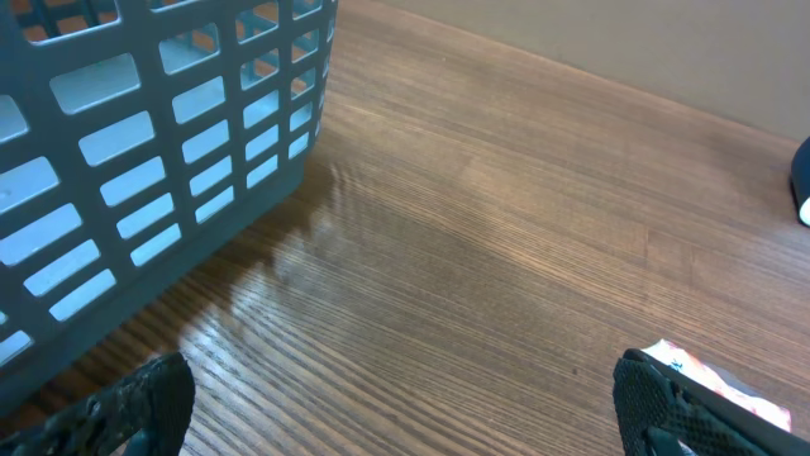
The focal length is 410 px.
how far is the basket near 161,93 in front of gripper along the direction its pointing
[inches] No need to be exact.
3
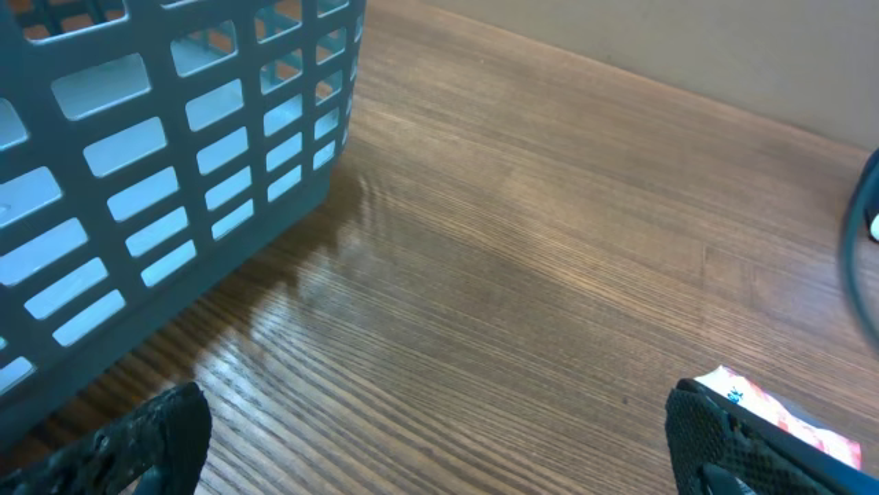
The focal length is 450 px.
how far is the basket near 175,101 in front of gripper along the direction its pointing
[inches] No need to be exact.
3
